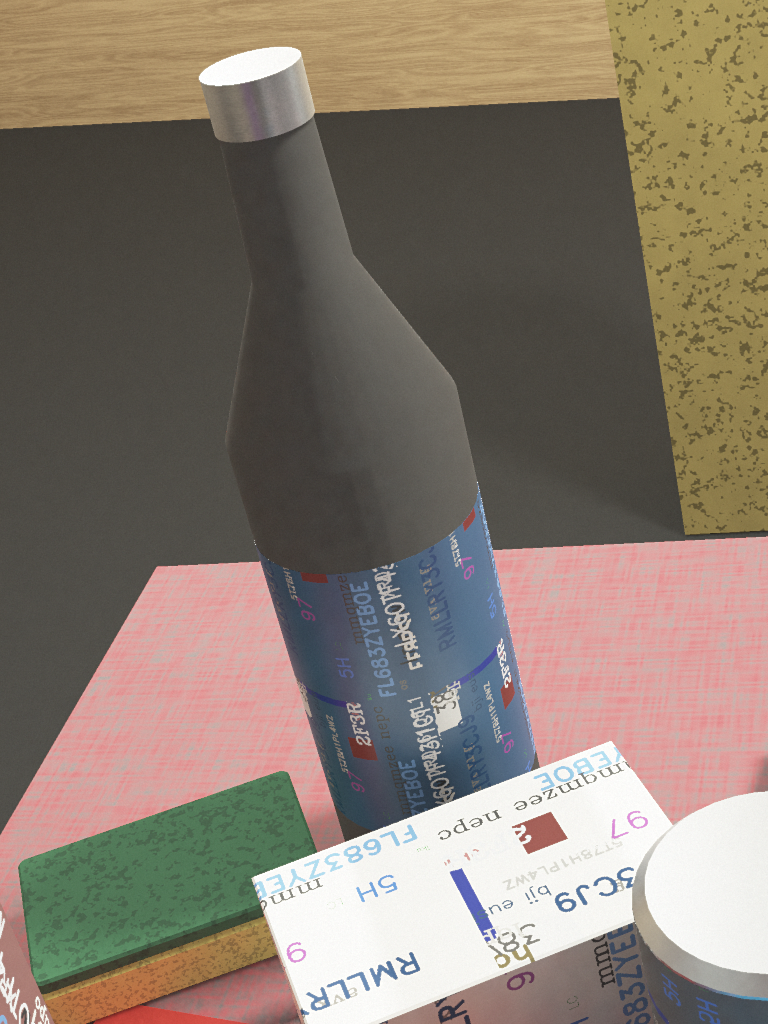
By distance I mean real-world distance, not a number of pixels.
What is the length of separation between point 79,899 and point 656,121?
1.54 m

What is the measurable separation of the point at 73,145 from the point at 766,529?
2586mm

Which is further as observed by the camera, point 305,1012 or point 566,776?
point 566,776

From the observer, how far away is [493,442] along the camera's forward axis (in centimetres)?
261.1

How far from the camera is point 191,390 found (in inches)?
117.60

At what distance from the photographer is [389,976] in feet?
1.69

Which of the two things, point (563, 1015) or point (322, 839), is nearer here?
point (563, 1015)

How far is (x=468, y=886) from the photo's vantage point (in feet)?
1.77

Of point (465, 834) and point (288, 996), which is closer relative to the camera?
point (465, 834)

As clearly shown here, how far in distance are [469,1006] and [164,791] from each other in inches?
9.45

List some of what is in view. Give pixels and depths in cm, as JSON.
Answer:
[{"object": "sponge", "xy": [158, 899], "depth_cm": 62.3}]

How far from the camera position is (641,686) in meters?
0.71

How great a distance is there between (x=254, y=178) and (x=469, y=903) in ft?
0.74

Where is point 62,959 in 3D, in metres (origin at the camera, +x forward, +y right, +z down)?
(0.608, -0.112, 0.155)

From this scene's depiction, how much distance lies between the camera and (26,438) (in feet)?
9.73

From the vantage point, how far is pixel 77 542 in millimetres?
2625

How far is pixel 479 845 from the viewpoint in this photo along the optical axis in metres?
0.55

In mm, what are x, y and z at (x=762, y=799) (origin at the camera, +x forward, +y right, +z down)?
(478, 103, 78)
